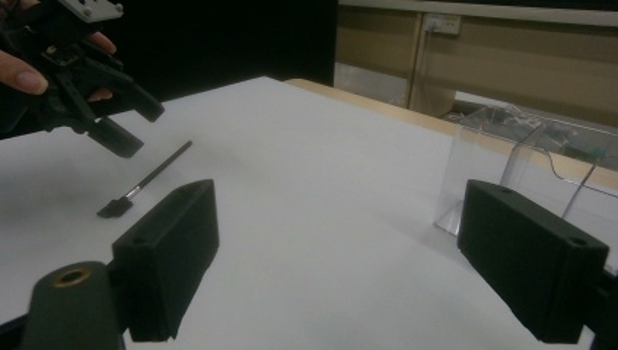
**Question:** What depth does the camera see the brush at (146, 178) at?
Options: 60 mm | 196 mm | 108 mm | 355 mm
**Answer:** 355 mm

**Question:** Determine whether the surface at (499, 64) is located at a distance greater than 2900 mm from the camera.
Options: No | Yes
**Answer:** No

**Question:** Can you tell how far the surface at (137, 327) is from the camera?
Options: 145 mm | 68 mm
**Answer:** 68 mm

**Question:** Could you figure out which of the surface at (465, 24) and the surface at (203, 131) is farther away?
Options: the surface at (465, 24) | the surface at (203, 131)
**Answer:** the surface at (465, 24)

